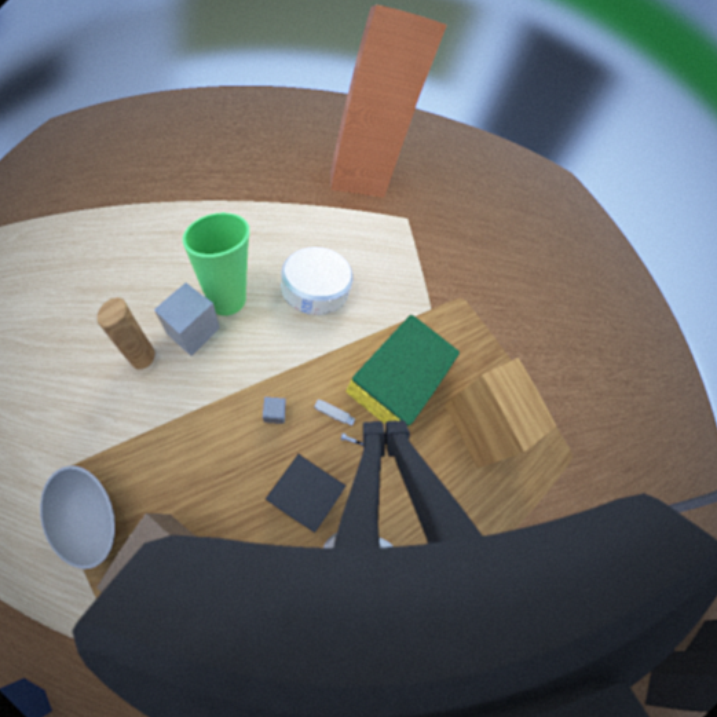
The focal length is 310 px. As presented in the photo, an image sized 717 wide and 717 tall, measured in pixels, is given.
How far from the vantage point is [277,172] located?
172.5 cm

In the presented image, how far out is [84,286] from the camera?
0.995 feet

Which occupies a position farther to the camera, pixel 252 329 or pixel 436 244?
pixel 436 244

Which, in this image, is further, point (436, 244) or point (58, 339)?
point (436, 244)

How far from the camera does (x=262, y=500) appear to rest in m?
0.254

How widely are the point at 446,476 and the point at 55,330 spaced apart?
1.676 ft

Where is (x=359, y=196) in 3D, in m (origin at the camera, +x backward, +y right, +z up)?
(-1.754, 0.005, 1.010)

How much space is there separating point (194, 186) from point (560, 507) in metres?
2.609

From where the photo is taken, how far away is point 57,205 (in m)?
1.246

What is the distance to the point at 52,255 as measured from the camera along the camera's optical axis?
0.310 metres

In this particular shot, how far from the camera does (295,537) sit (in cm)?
24.4

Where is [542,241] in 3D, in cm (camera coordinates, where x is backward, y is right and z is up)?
(-208.2, 149.2, 94.0)

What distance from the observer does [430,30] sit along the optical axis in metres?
0.841

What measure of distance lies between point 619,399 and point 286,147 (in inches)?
114.82

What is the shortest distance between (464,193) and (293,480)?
8.239 feet

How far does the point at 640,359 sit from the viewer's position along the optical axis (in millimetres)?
1741

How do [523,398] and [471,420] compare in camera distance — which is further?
[471,420]
